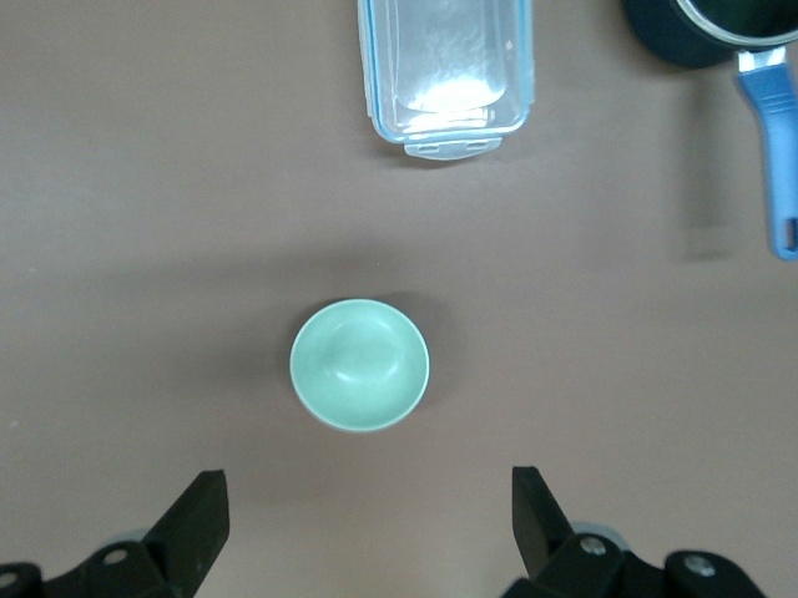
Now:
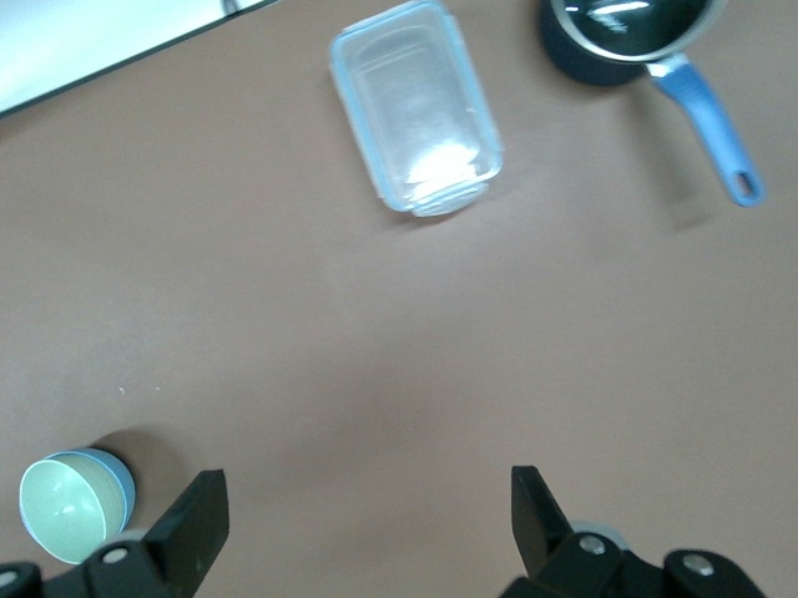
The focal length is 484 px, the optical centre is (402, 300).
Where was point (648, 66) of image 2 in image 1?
[741, 55]
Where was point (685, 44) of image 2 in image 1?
[792, 38]
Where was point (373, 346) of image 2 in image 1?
[310, 292]
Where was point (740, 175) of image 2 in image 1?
[791, 222]
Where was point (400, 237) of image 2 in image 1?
[379, 172]
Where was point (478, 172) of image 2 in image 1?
[493, 121]
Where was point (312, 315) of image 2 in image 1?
[246, 235]
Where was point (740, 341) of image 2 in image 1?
[706, 396]
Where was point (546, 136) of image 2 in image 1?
[586, 103]
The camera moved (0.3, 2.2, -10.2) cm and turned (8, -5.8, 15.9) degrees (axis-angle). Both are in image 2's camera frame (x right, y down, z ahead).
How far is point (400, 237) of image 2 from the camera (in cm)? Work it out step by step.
Match in image 1: (379, 172)
Lens distortion: small
With the camera's turn undone = (379, 172) rotated by (-8, 5.8, -15.9) degrees = (403, 246)
Shift in y = 246 − 237 = 9 px, too small to triangulate
Estimated depth ≈ 58.7 cm
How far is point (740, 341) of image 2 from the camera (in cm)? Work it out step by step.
Match in image 1: (706, 396)
Lens distortion: small
With the camera's turn undone = (706, 396) rotated by (-8, 5.8, -15.9) degrees = (815, 373)
Shift in x = 815 − 740 = 75 px
Pixels from centre = 815 − 402 = 413 px
Depth = (focal length × move right − pixels from centre × move ahead) ÷ shift = (484 × 0.3 − 413 × (-10.2)) ÷ 75 = (145.2 − (-4212.6)) ÷ 75 = 4357.8 ÷ 75 = 58.1 cm
